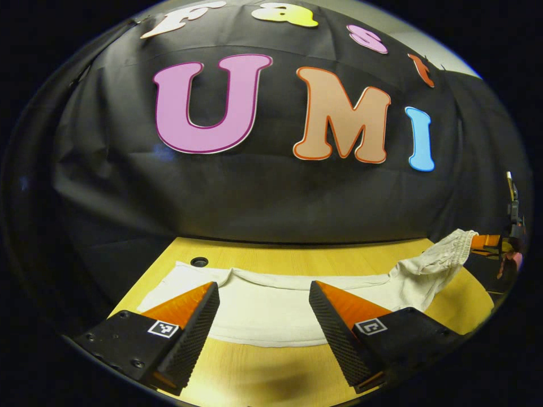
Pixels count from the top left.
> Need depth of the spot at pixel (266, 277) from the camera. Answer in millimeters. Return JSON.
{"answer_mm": 406}
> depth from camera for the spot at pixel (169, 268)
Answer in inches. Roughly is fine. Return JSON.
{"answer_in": 17}
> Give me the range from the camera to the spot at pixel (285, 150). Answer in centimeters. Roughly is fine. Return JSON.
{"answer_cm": 43}
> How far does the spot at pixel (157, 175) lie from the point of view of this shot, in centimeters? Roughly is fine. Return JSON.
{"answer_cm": 43}
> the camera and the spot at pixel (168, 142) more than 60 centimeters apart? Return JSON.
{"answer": false}
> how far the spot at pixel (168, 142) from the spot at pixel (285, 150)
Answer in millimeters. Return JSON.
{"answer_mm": 306}
